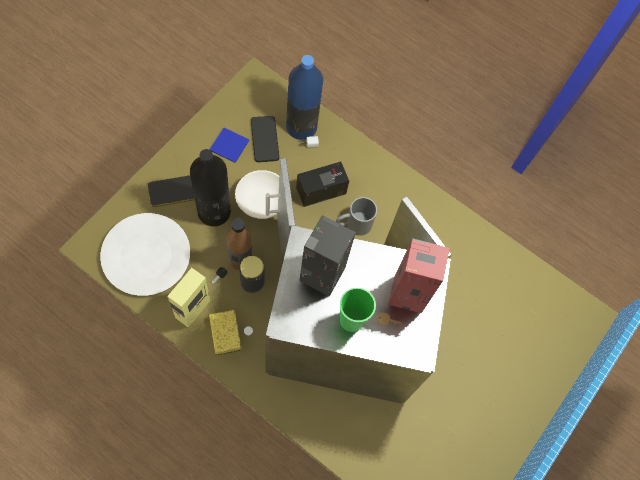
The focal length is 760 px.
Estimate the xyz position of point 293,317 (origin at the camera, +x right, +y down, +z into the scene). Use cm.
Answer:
(-5.4, 15.9, 156.2)

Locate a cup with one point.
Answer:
(356,308)

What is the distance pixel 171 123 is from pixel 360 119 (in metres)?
0.722

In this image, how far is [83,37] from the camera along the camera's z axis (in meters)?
2.998

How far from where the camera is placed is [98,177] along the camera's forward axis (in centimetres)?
277.4

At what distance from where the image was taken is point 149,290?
6.269 ft

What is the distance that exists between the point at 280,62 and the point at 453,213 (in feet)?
4.115

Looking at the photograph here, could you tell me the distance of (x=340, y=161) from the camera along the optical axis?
2.014m

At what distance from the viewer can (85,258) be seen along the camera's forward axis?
6.384 feet

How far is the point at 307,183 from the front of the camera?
198.1 cm

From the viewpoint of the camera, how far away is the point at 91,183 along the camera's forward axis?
9.066 ft

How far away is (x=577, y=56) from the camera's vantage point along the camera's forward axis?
313.2cm

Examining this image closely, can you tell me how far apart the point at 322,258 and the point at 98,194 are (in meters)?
1.566

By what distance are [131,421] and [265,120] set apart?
3.535 ft

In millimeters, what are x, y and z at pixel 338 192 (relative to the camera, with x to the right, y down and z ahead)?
(49, -127, 2037)

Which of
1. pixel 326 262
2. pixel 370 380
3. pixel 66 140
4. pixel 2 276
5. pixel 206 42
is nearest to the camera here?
pixel 326 262

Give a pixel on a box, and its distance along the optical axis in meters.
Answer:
(189,297), 1.745 meters

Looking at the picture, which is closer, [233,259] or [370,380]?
[370,380]

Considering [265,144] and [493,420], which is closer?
[493,420]
